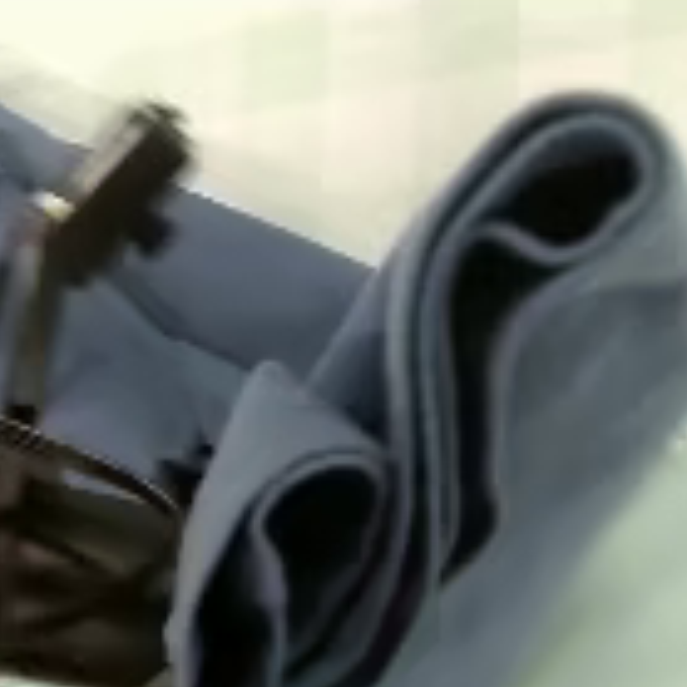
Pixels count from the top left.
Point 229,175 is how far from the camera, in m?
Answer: 0.485 m.
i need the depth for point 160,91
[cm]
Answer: Estimated at 50.9 cm.
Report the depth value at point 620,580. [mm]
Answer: Somewhere near 385 mm.
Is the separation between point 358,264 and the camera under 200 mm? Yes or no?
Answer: No
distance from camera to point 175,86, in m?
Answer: Looks like 0.506 m.
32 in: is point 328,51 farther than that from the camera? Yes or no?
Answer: No
